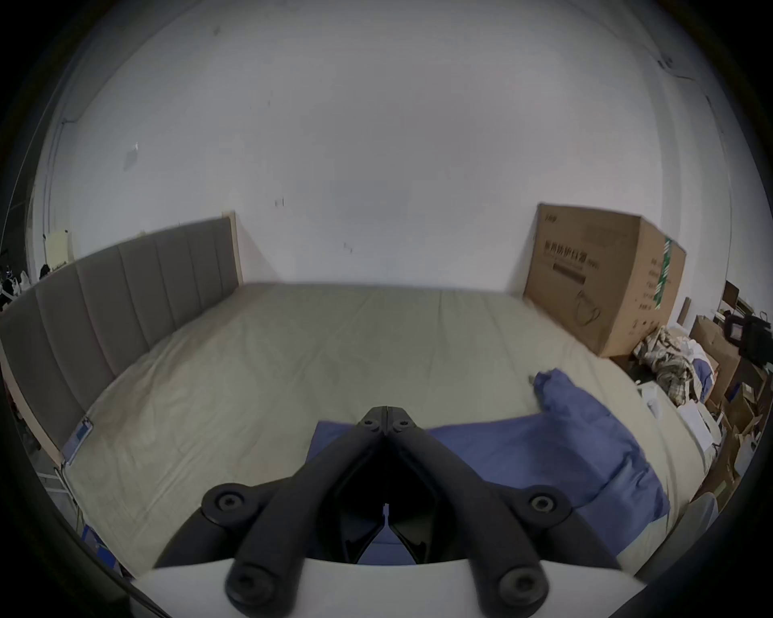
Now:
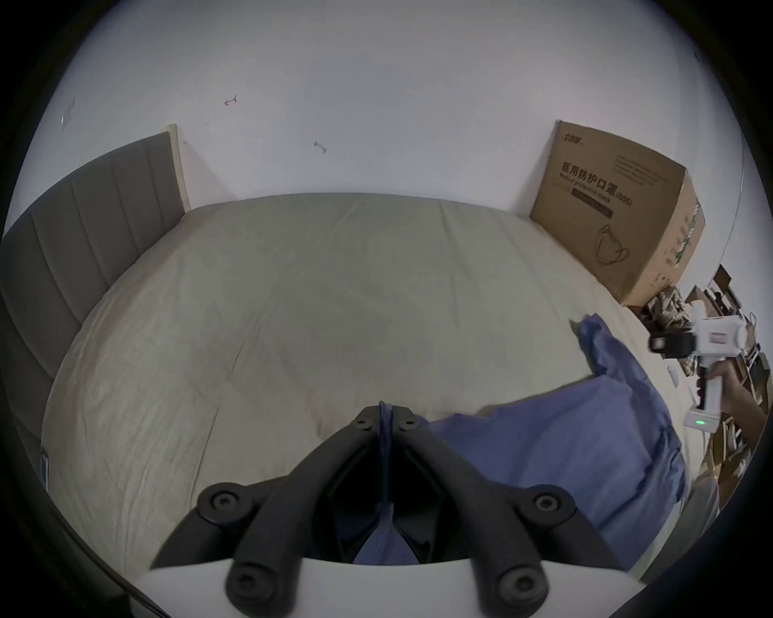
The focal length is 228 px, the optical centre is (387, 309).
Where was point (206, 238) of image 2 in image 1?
[261, 309]
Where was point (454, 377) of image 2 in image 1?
[419, 407]
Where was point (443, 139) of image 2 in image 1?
[441, 237]
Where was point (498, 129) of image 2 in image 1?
[486, 222]
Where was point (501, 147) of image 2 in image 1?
[490, 238]
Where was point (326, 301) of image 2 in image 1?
[347, 361]
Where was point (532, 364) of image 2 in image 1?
[481, 403]
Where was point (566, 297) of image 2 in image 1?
[531, 358]
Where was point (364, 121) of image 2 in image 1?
[380, 227]
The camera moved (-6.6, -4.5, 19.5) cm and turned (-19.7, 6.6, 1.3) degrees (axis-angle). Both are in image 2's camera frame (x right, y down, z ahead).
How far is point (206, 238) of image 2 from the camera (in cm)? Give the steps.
Match in image 1: (261, 309)
Lens distortion: too large to triangulate
Depth by eye ≈ 46.1 cm
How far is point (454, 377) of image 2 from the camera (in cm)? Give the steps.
Match in image 1: (419, 407)
Lens distortion: small
Without the rotation = (419, 407) rotated by (19.7, -6.6, -1.3) degrees = (392, 322)
Disparity in x = 392 − 454 = -62 px
Pixels from centre = 392 − 387 = 5 px
Depth = (focal length × move right − pixels from centre × move ahead) ÷ disparity = (228 × (-6.6) − 5 × 19.5) ÷ (-62) = (-1504.8 − 97.5) ÷ (-62) = -1602.3 ÷ (-62) = 25.8 cm
